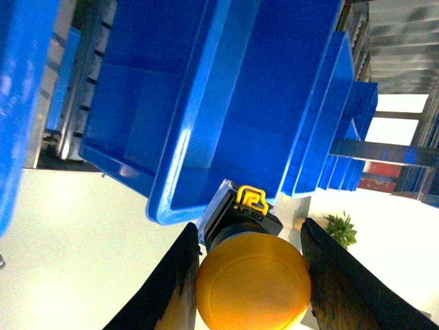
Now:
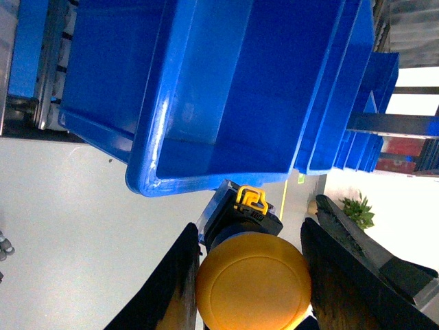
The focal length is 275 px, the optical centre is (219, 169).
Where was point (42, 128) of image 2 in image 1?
[63, 158]
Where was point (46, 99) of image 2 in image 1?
[70, 133]
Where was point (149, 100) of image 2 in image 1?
[169, 150]
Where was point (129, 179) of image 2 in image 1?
[150, 209]
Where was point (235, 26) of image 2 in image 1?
[231, 65]
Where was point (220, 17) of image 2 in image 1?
[218, 59]
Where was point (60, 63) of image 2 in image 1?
[84, 103]
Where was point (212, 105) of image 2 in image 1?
[209, 134]
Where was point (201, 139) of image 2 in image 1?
[198, 164]
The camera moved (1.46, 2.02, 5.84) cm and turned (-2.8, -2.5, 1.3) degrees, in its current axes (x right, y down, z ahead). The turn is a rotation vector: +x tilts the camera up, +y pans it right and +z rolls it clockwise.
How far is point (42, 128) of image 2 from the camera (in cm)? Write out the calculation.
Match in image 1: (63, 158)
Lens distortion: small
Without the rotation = (63, 158) rotated by (2.8, 2.5, -1.3) degrees = (78, 148)
Shift in x = 78 − 42 = 36 px
Pixels from centre = 78 − 219 = -141 px
Depth = (focal length × move right − pixels from centre × move ahead) ÷ shift = (275 × 1.46 − (-141) × 5.84) ÷ 36 = (401.5 − (-823.44)) ÷ 36 = 1224.94 ÷ 36 = 34.0 cm
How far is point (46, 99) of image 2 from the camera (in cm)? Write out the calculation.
Match in image 1: (70, 133)
Lens distortion: small
Without the rotation = (70, 133) rotated by (2.8, 2.5, -1.3) degrees = (83, 123)
Shift in x = 83 − 46 = 37 px
Pixels from centre = 83 − 219 = -136 px
Depth = (focal length × move right − pixels from centre × move ahead) ÷ shift = (275 × 1.46 − (-136) × 5.84) ÷ 37 = (401.5 − (-794.24)) ÷ 37 = 1195.74 ÷ 37 = 32.3 cm
